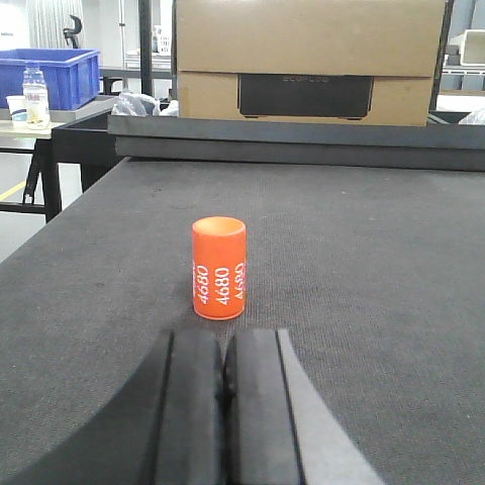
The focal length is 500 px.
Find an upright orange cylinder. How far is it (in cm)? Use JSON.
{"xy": [218, 269], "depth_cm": 40.9}
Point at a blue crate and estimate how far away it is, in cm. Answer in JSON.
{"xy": [76, 79], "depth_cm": 160.5}
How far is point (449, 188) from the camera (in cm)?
80.9
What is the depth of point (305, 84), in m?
0.909
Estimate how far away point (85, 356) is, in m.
0.381
